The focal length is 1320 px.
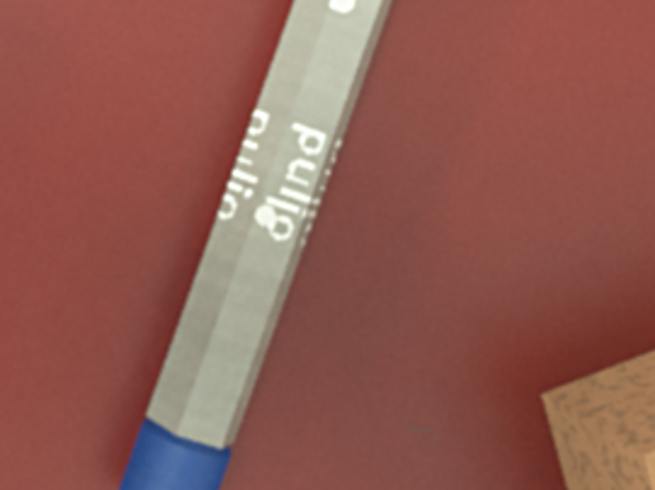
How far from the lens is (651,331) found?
0.17 m

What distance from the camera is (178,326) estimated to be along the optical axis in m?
0.15

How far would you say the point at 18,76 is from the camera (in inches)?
5.64

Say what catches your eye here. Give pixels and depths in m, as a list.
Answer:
- pencil (306,100): 0.143 m

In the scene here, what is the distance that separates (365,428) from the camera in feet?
0.53

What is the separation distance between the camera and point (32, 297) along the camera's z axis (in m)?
0.15

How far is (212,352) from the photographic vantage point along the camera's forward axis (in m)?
0.14

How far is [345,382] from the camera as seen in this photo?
161mm

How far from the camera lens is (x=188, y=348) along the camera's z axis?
5.77 inches
